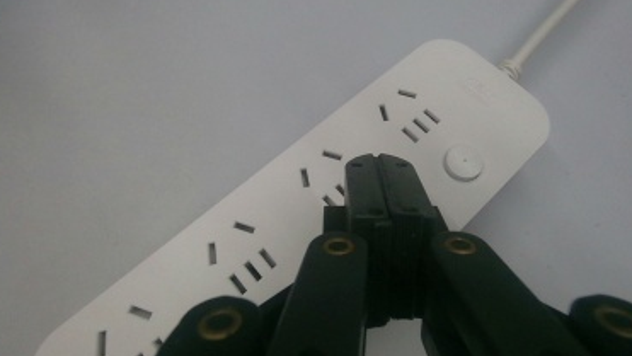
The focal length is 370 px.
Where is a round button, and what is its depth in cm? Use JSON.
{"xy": [462, 160], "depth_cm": 14.0}
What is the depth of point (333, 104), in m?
0.188
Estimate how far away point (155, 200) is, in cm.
16.7
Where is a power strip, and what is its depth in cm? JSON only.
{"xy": [445, 114], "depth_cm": 14.9}
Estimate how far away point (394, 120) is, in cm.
14.8
